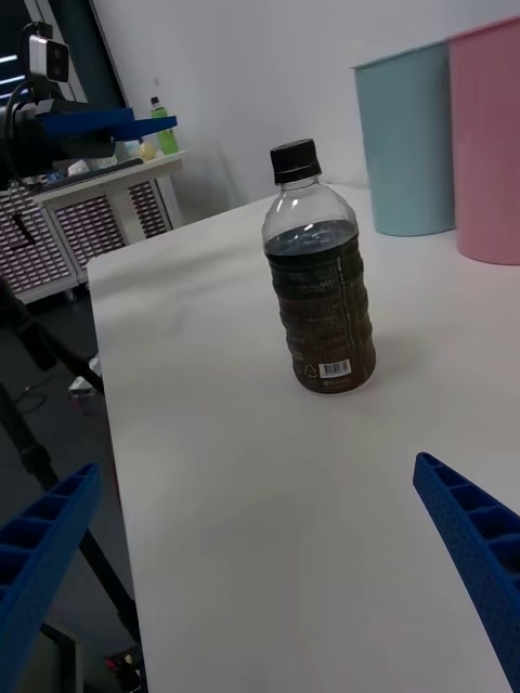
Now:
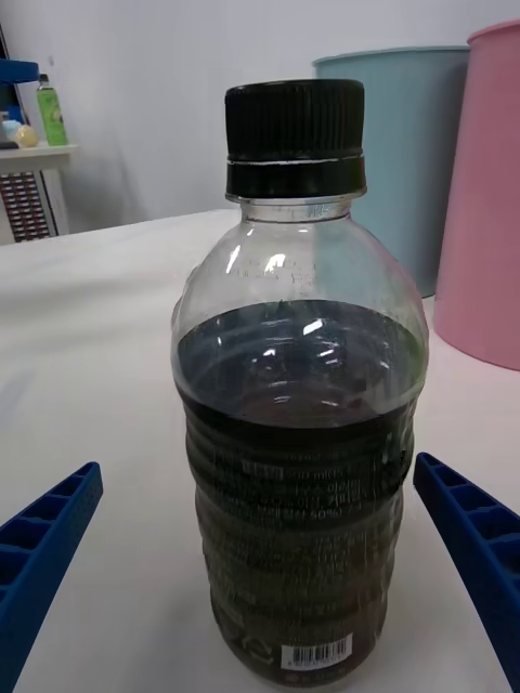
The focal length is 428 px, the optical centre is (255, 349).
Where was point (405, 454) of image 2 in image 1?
[352, 268]
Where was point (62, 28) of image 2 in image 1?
[164, 53]
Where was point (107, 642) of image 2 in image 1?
[248, 389]
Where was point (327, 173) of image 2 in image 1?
[304, 171]
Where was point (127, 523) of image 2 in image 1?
[253, 355]
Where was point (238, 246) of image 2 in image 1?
[281, 200]
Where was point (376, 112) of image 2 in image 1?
[397, 99]
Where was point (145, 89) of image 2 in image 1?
[237, 93]
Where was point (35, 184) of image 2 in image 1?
[150, 189]
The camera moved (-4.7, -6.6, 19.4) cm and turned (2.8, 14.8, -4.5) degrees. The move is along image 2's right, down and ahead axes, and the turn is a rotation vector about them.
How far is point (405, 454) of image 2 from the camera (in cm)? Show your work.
Match in image 1: (352, 268)
Lens distortion: small
With the camera's turn undone = (352, 268) rotated by (-2.8, -14.8, 4.5) degrees = (245, 295)
Parallax in x = 245 - 405 = -160 px
Pixels from centre = 245 - 255 = -10 px
Depth = (focal length × move right - pixels from centre × move ahead) / parallax = (428 × (-4.7) - (-10) × 19.4) / (-160) = (-2011.6 - (-194)) / (-160) = -1817.6 / (-160) = 11.4 cm
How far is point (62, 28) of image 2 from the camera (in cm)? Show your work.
Match in image 1: (164, 53)
Lens distortion: too large to triangulate
Depth ≈ 156.8 cm
